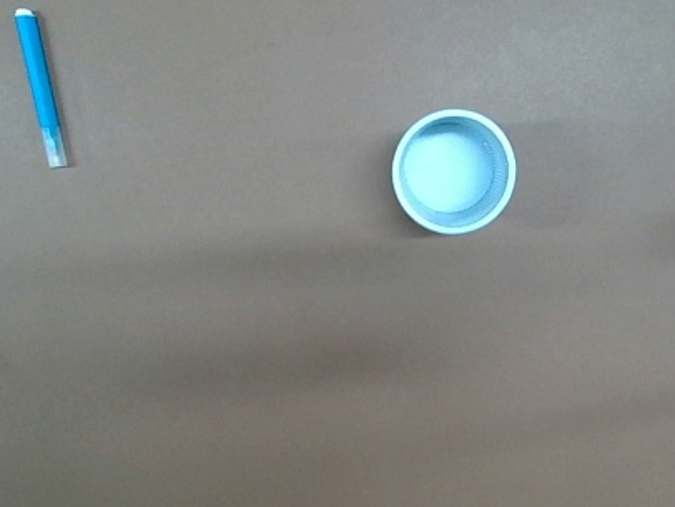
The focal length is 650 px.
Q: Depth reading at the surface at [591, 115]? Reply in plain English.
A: Approximately 53.1 cm.
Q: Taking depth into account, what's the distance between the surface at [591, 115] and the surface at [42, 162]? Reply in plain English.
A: Estimated: 48.8 cm.
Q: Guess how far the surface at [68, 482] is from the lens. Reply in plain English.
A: Its depth is about 67.5 cm.
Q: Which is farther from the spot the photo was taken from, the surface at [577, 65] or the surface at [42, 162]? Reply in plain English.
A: Farther: the surface at [42, 162]
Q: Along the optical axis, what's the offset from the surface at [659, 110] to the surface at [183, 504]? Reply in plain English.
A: by 13.8 cm
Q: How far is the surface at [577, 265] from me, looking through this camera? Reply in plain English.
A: I'd say 55.4 cm.
